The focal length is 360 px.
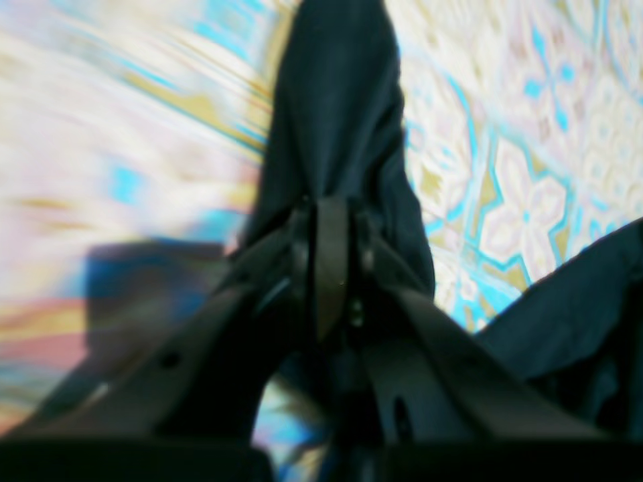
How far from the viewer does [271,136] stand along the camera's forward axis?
150 millimetres

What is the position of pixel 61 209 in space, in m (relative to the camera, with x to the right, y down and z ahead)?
(-0.084, -0.010, 0.119)

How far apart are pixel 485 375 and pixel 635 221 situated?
364 millimetres

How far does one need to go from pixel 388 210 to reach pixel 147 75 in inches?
4.34

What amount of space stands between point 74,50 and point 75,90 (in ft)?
0.045

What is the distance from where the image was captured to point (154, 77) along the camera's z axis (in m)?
0.135

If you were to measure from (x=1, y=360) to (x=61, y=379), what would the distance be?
0.017 m

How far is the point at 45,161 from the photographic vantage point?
0.118 m

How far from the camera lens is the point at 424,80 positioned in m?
0.206

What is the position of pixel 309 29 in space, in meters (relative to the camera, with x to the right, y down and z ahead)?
(-0.005, -0.091, 0.158)

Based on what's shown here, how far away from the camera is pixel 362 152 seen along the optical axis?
0.157m

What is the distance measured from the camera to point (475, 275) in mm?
216

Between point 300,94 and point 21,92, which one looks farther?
point 300,94

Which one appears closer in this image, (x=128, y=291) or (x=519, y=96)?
(x=128, y=291)

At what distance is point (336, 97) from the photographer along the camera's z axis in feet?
0.503

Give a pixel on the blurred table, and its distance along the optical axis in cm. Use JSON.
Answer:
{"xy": [530, 201], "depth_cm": 24.9}

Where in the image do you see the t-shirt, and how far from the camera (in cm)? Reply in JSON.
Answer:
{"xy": [335, 101], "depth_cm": 15.3}

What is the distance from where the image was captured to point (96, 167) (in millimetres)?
125

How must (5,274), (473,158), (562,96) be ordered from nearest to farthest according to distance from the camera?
1. (5,274)
2. (473,158)
3. (562,96)
